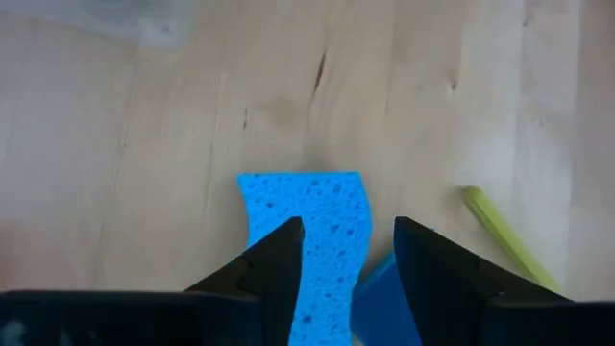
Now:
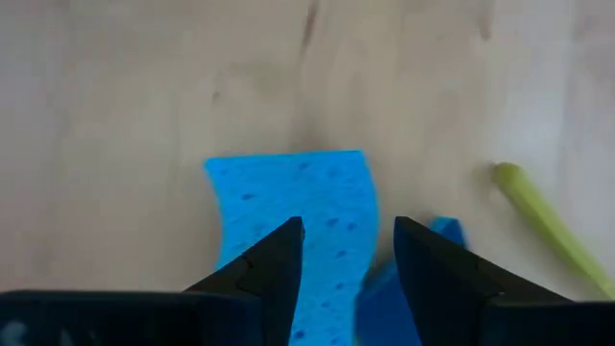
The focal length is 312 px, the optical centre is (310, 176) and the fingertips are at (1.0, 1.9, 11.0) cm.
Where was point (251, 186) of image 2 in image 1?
[271, 197]
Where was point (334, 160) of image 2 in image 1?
[338, 179]
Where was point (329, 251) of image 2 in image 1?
[332, 251]
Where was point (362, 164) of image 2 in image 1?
[360, 183]
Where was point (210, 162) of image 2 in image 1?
[238, 177]
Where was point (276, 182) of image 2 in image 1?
[293, 194]
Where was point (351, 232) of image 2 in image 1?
[349, 236]
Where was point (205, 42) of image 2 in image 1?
[237, 82]
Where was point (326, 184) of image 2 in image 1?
[331, 197]
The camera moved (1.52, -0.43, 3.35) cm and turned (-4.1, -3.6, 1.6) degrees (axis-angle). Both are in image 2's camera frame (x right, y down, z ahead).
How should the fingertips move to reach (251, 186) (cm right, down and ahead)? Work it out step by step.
Same point in image 1: (271, 197)
Lens distortion: small
With the camera's turn undone = (271, 197) rotated by (4.1, 3.6, -1.6) degrees = (291, 175)
Disparity in x = 291 - 251 = 40 px
Pixels from centre = 291 - 310 = -19 px
Depth = (focal length × move right - pixels from centre × move ahead) / disparity = (312 × 1.52 - (-19) × 3.35) / 40 = (474.24 - (-63.65)) / 40 = 537.89 / 40 = 13.4 cm
Right of the camera = (x - centre x) × depth / focal length = (251 - 310) × 13.4 / 312 = -2.5 cm
Down from the camera = (y - centre y) × depth / focal length = (186 - 176) × 13.4 / 312 = 0.4 cm
From the fingertips = (right, down, depth) - fingertips = (-2.5, 0.4, 13.4) - (1.0, 1.9, 11.0) = (-3.5, -1.5, 2.4) cm
Between the fingers? no
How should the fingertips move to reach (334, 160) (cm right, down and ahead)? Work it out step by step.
Same point in image 1: (338, 179)
Lens distortion: small
With the camera's turn undone = (338, 179) rotated by (4.1, 3.6, -1.6) degrees = (358, 156)
Disparity in x = 358 - 334 = 24 px
Pixels from centre = 358 - 310 = 48 px
Depth = (focal length × move right - pixels from centre × move ahead) / disparity = (312 × 1.52 - 48 × 3.35) / 24 = (474.24 - 160.8) / 24 = 313.44 / 24 = 13.1 cm
Right of the camera = (x - centre x) × depth / focal length = (334 - 310) × 13.1 / 312 = 1.0 cm
Down from the camera = (y - centre y) × depth / focal length = (160 - 176) × 13.1 / 312 = -0.7 cm
From the fingertips = (right, down, depth) - fingertips = (1.0, -0.7, 13.1) - (1.0, 1.9, 11.0) = (0.0, -2.6, 2.1) cm
Between the fingers? no
